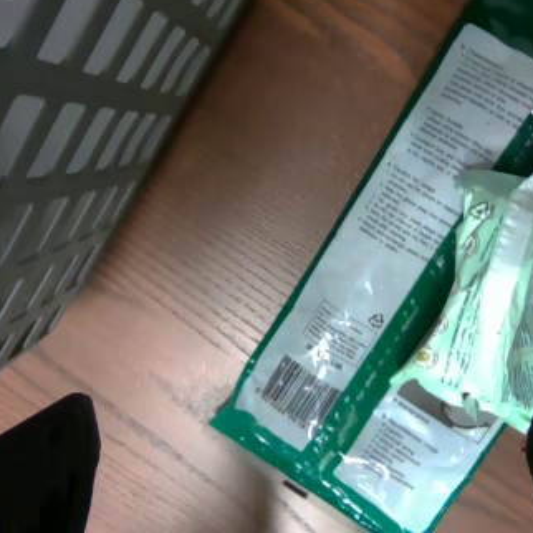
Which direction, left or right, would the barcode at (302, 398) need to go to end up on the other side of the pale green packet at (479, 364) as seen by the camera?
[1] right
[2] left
1
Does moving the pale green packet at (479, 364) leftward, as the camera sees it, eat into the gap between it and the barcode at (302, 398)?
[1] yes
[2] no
1
